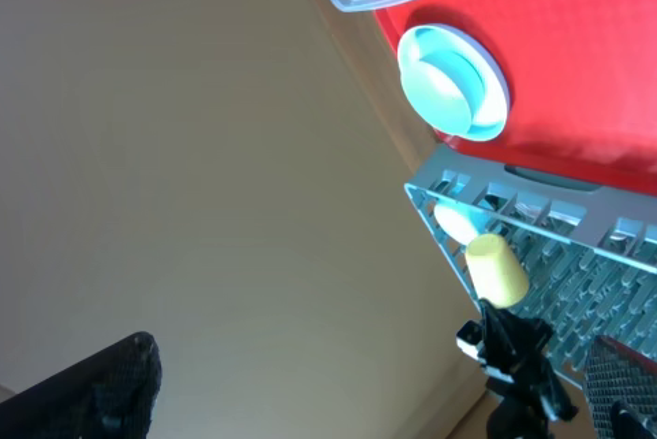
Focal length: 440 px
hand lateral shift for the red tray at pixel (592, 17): Right by 19.8 cm.
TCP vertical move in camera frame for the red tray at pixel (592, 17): Up.
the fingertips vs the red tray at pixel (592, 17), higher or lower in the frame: Lower.
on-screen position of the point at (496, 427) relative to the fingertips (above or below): Below.
